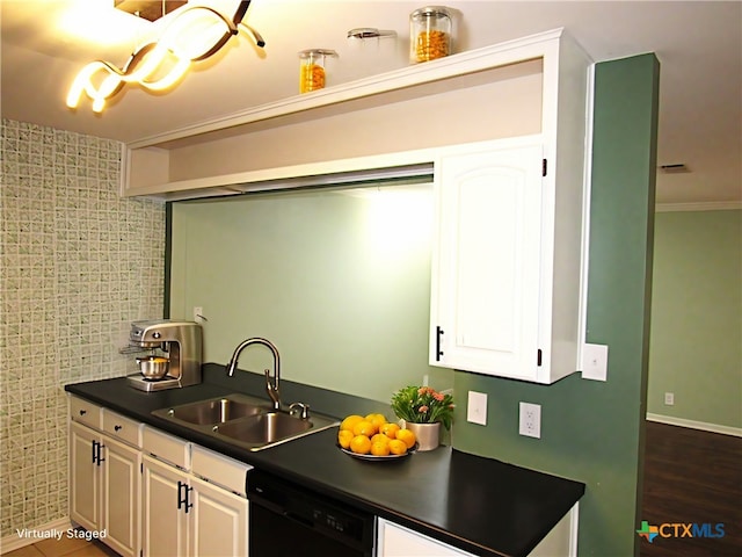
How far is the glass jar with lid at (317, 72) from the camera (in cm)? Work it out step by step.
Edges: (318, 48), (318, 90)
Physical size ≈ 14.9 cm
Size in the image = 90 − 48 = 42 px
Focal length ≈ 550 px
Distance = focal length × physical size ÷ size in the image = 550 × 14.9 ÷ 42 = 195.1 cm
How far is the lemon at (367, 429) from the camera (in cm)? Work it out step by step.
Edges: (353, 427), (378, 427)
Physical size ≈ 10.5 cm
Size in the image = 378 − 353 = 25 px
Distance = focal length × physical size ÷ size in the image = 550 × 10.5 ÷ 25 = 231.0 cm
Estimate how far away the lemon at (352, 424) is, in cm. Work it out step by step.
Edges: (339, 429), (364, 418)
Physical size ≈ 11.4 cm
Size in the image = √((364 − 339)² + (429 − 418)²) = 27 px
Distance = focal length × physical size ÷ size in the image = 550 × 11.4 ÷ 27 = 232.2 cm
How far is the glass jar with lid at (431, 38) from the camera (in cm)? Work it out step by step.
Edges: (430, 6), (430, 60)
Physical size ≈ 16.5 cm
Size in the image = 60 − 6 = 54 px
Distance = focal length × physical size ÷ size in the image = 550 × 16.5 ÷ 54 = 168.1 cm
